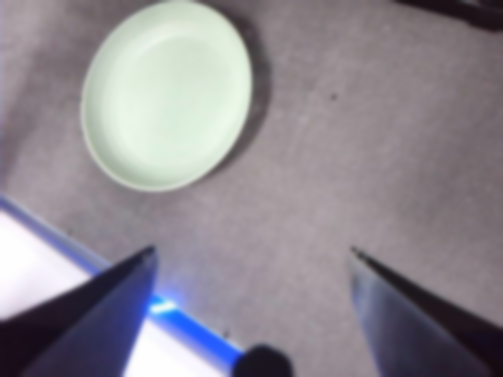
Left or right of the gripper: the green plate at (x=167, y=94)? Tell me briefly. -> From what I can see, left.
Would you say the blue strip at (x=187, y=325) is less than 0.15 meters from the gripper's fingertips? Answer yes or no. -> No.
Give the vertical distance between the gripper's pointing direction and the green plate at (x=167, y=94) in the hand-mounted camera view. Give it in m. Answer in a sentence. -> Move 0.026 meters up.
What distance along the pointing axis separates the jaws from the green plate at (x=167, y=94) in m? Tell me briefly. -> 0.296 meters in the pointing direction.
